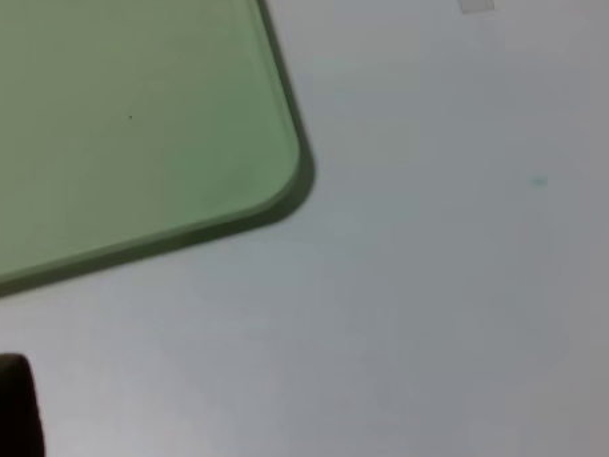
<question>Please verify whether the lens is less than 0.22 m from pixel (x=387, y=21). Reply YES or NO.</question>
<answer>NO</answer>
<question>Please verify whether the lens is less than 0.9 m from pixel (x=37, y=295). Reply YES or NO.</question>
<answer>YES</answer>
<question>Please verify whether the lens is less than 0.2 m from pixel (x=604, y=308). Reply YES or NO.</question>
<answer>NO</answer>
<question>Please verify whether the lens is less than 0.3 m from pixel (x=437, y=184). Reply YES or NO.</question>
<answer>NO</answer>
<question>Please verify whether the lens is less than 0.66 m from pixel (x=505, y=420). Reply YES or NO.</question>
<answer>YES</answer>
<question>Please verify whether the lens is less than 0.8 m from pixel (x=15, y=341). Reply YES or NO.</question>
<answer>YES</answer>
